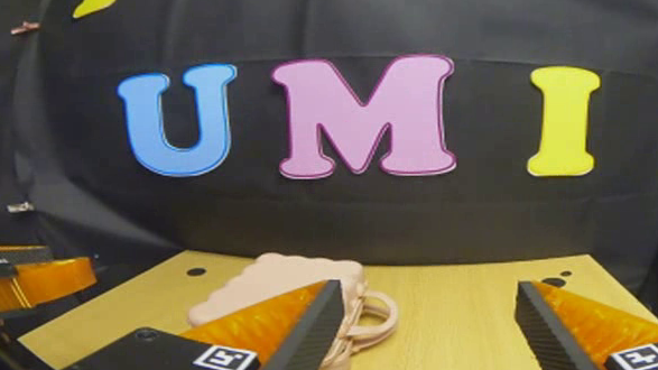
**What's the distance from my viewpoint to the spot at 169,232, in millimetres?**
907 millimetres

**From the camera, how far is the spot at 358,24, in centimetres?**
68.3 centimetres

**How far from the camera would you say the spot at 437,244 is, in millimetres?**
794 millimetres

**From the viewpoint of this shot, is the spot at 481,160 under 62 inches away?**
yes

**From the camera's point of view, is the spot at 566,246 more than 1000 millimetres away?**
no

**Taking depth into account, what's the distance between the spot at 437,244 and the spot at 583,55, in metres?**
0.620 metres

